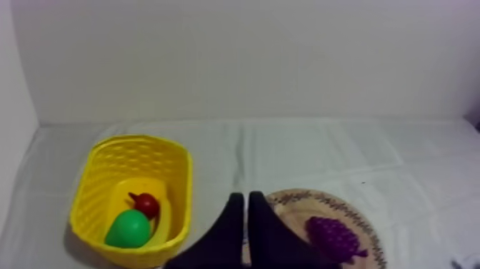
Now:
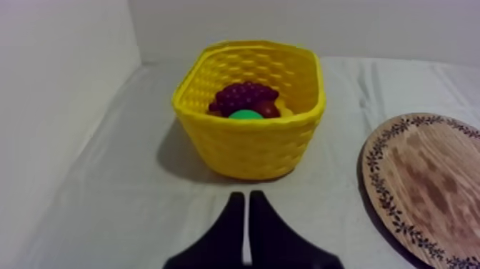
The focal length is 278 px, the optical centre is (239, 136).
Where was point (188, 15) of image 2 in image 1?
[78, 79]
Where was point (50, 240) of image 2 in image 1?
out of view
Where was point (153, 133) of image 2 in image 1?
[58, 217]
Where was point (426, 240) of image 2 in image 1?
out of view
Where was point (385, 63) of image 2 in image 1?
[263, 126]
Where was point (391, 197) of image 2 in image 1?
out of view
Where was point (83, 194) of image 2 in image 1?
out of view
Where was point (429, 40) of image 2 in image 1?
[312, 98]
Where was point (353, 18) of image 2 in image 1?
[235, 83]
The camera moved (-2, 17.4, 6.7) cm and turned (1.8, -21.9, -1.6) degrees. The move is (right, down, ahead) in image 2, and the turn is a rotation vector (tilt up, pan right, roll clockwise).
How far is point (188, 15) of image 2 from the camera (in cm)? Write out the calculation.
Same point in image 1: (78, 79)
Lens distortion: too large to triangulate
Depth by eye: about 64.2 cm
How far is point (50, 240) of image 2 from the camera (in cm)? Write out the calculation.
Same point in image 1: out of view, so can't triangulate
Depth by eye: about 31.4 cm
